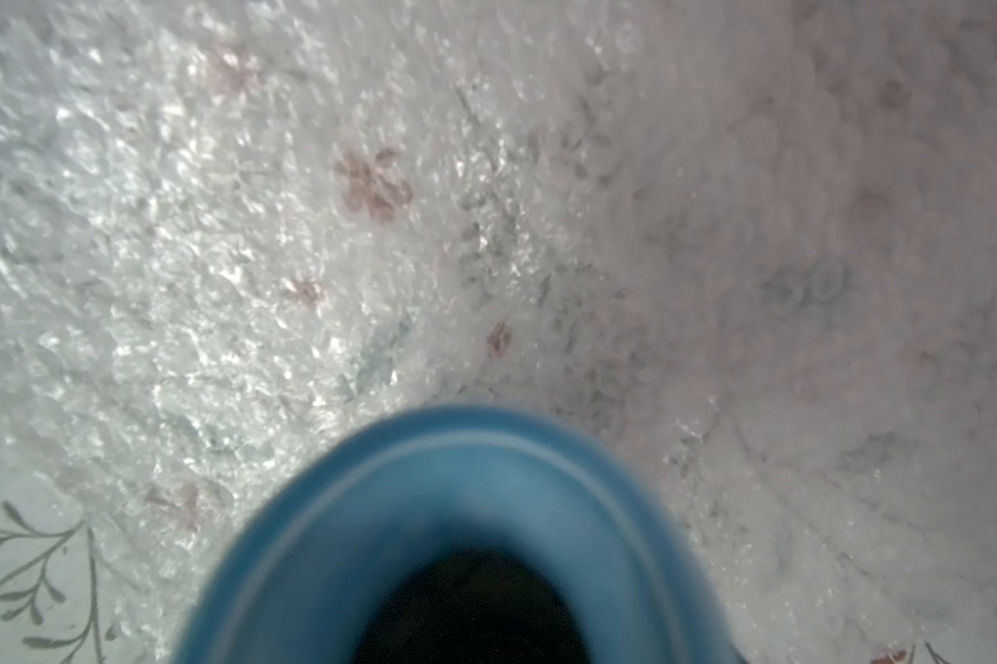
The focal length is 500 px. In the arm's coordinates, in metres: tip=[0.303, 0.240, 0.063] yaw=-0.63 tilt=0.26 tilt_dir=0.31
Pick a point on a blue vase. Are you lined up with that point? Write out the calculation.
Blue vase: pixel (396, 550)
Where the gripper would land: (469, 454)
Error right in the picture ≈ -0.020 m
Error up in the picture ≈ 0.003 m
Picture right, in the arm's axes = (cos(yaw), sin(yaw)) = (cos(-0.63), sin(-0.63)) = (0.808, -0.589)
Picture up, in the arm's axes = (-sin(yaw), cos(yaw)) = (0.589, 0.808)
Move = error right × picture right + error up × picture up = -0.020 × (0.808, -0.589) + 0.003 × (0.589, 0.808) = (-0.014, 0.014) m
Target = tip + move = (0.303, 0.240) + (-0.014, 0.014) = (0.289, 0.254) m
Distance to move = √((-0.014)² + 0.014²) = 0.01980 m
Lined up (within 0.02 m)? 0.01980 < 0.02, so yes
